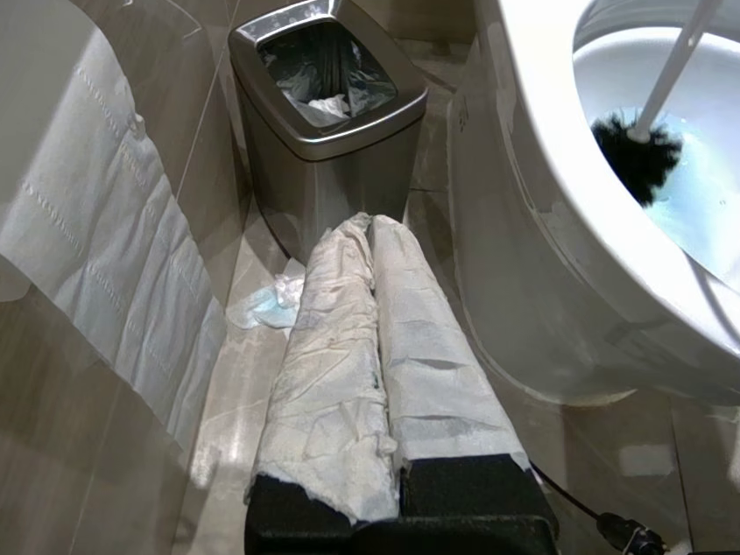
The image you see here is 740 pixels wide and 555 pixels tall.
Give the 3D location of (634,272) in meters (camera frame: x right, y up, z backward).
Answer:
(0.176, 0.004, -0.398)

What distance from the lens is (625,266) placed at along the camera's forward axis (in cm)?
40.1

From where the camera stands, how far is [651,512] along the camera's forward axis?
724 millimetres

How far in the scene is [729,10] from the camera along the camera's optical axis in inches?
23.72

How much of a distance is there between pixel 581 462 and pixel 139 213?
672 mm

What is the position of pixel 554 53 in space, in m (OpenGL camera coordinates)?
(0.159, 0.194, -0.506)

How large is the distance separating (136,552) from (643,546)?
1.639ft

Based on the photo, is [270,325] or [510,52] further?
[270,325]

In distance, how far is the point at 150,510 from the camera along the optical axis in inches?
23.28

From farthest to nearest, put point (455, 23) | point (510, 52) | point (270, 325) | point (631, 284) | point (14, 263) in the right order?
1. point (455, 23)
2. point (270, 325)
3. point (510, 52)
4. point (631, 284)
5. point (14, 263)

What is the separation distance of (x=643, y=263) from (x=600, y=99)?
1.050 feet

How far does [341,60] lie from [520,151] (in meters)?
0.354

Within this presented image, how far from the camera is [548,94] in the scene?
48.1 centimetres

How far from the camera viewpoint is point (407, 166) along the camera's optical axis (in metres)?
0.711

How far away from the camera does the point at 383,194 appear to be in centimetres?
73.3

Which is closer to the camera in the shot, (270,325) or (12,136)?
(12,136)

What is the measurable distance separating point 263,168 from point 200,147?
97mm

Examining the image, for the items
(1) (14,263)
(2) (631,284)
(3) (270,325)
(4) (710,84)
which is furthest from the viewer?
(3) (270,325)

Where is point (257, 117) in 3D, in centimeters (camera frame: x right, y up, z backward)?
(-13.2, 18.8, -65.5)

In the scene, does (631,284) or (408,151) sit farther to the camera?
(408,151)

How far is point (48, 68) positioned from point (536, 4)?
47.0cm

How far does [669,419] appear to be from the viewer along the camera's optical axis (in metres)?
0.788

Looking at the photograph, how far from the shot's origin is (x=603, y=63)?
2.048 ft
